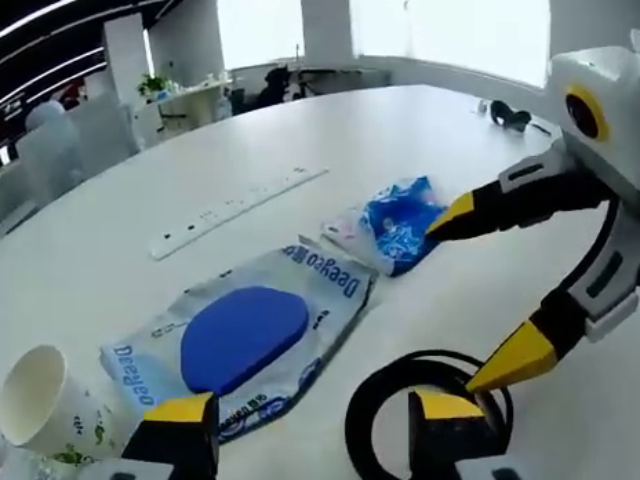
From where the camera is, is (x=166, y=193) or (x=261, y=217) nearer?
(x=261, y=217)

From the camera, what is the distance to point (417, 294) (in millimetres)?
246

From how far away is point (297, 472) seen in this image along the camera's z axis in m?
0.13

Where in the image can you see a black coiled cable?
(385,420)

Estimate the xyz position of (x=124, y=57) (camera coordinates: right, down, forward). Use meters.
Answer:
(-3.274, -3.346, 3.497)

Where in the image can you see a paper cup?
(48, 406)

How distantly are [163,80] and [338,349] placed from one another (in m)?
3.54

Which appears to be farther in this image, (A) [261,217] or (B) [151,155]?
(B) [151,155]

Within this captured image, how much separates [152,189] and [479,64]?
2323 mm

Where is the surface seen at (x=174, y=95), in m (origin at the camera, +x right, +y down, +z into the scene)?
(-1.517, -1.603, 2.592)

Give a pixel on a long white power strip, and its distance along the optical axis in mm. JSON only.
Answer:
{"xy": [236, 210], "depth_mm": 378}

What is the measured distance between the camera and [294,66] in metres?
2.68

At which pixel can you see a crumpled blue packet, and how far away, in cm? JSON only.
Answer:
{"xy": [399, 220], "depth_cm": 31.5}

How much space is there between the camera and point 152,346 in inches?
7.61

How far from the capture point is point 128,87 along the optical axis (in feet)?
12.49

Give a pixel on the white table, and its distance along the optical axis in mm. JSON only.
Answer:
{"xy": [385, 127], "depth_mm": 678}

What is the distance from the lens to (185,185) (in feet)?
1.53

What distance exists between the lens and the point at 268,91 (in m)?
2.30

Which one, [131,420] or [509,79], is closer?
[131,420]

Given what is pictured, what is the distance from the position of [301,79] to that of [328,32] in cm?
59.5

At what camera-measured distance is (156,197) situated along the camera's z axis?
443 mm

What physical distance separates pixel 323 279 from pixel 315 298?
1.9cm
